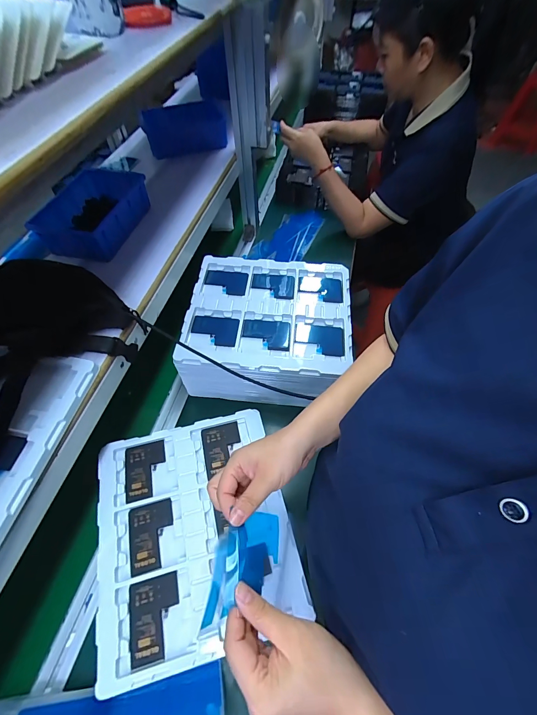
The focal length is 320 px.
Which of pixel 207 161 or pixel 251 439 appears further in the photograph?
pixel 207 161

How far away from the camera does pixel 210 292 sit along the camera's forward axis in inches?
25.77

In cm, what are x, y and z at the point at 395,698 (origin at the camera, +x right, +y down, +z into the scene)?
(7.9, 21.2, 19.8)

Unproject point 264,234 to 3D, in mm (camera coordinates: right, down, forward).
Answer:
(-13, -375, 970)

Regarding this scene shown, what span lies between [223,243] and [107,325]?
1.947 ft

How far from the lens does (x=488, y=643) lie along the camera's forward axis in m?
0.158

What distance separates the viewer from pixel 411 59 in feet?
2.344

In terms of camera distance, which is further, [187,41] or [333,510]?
[187,41]

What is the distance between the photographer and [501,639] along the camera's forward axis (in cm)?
15.4

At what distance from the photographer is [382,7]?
2.190 feet

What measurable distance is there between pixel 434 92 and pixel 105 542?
1.175 m

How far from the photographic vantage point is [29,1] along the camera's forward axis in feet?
0.973

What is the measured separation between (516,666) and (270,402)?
0.524 meters

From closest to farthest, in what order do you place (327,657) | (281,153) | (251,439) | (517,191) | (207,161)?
(517,191) < (327,657) < (251,439) < (207,161) < (281,153)

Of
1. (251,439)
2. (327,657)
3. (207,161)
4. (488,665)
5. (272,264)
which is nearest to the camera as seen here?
(488,665)

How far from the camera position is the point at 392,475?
8.86 inches

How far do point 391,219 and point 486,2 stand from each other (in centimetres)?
43.8

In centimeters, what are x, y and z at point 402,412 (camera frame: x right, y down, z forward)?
(9.7, 4.0, 23.0)

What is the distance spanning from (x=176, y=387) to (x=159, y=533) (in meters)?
0.274

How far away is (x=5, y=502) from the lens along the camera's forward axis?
34.3cm

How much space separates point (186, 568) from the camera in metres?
0.454

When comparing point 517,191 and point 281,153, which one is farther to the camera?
point 281,153

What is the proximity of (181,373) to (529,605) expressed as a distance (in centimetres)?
53.9
